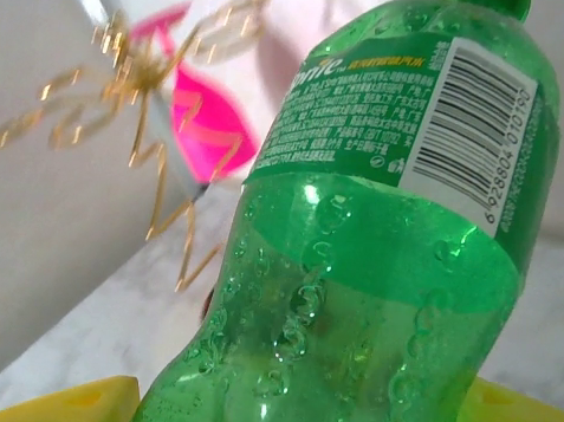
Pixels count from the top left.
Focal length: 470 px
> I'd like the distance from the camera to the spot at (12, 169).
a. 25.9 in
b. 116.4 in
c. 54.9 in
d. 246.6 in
a.
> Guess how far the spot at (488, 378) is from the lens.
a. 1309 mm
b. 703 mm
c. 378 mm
c.
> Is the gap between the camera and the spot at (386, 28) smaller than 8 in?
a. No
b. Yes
b.
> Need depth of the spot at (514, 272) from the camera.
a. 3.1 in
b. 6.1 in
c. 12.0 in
a.
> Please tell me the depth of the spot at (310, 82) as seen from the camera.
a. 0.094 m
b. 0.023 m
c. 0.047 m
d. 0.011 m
a.
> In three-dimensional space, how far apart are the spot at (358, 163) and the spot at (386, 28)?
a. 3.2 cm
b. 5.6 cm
a.
